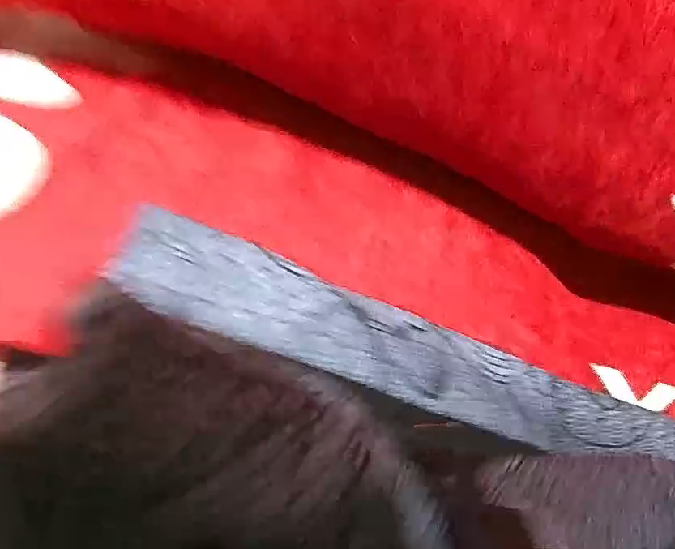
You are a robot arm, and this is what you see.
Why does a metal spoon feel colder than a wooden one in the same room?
Metal conducts heat away from your hand faster than wood does.
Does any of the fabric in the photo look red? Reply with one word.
Yes
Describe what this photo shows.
Bright red, fuzzy-looking fabric with some white markings fills the upper part of the photo, with a dark shadowed fold running across it. Below it is a light grey strip, and under that is dark brownish-grey material. Parts of the picture are blurry.
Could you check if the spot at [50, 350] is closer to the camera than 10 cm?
No
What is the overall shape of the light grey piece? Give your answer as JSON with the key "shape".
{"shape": "long straight strip"}
